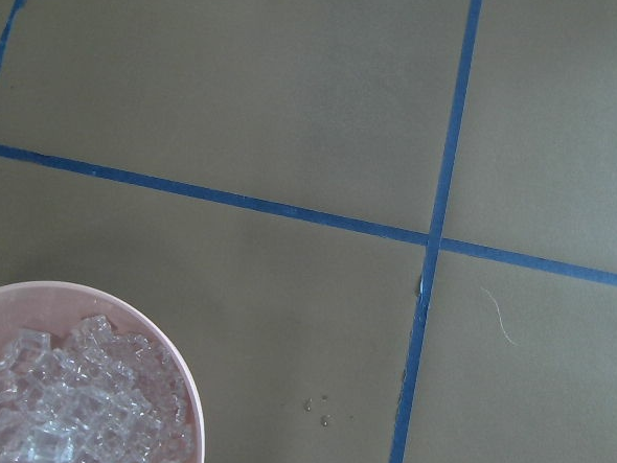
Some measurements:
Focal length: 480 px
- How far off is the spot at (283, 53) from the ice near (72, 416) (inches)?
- 13.0 inches.
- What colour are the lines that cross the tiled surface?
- The lines are blue.
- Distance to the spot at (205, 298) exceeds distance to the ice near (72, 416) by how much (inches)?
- 2.7 inches.
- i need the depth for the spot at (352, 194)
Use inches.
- 16.0 inches.
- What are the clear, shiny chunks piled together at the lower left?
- They look like pieces of ice.
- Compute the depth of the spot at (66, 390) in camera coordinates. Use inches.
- 13.1 inches.
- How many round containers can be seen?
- There is one round container.
